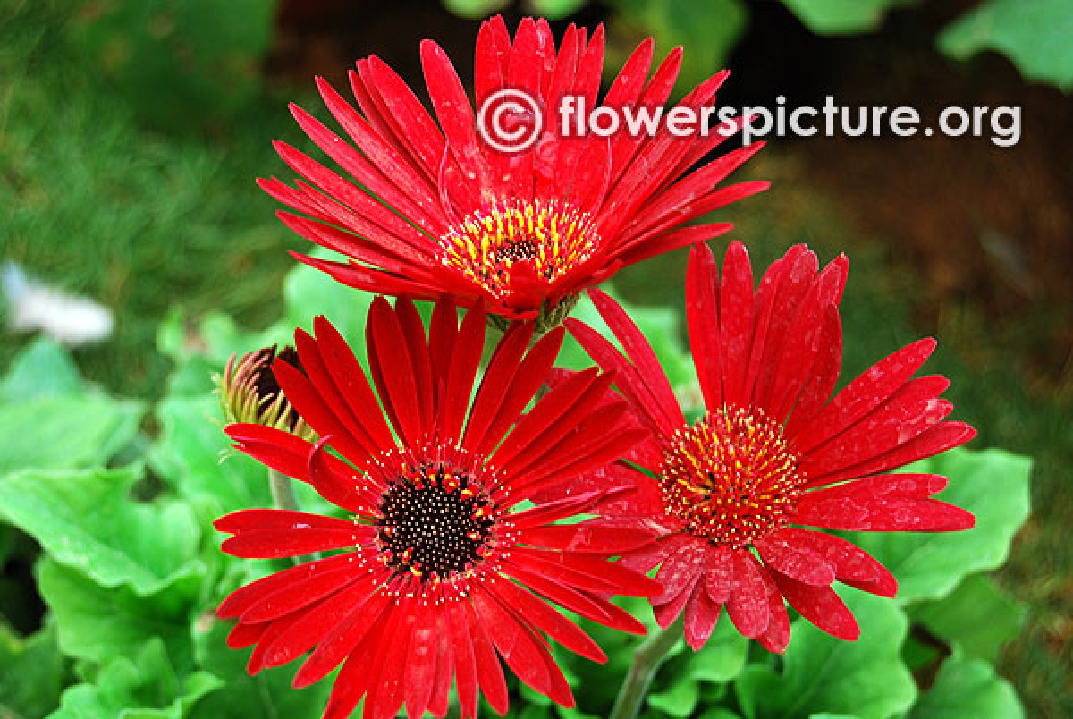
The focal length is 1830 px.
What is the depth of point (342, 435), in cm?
32.3
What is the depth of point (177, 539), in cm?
42.4
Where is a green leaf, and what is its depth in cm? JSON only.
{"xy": [959, 548], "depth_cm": 43.0}
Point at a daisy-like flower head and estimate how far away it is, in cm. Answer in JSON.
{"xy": [496, 192], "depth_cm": 34.5}
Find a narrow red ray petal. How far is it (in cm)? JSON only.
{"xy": [882, 507], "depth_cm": 30.9}
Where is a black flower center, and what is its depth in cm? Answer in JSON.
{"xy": [435, 523], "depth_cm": 33.1}
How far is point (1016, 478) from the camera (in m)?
0.432
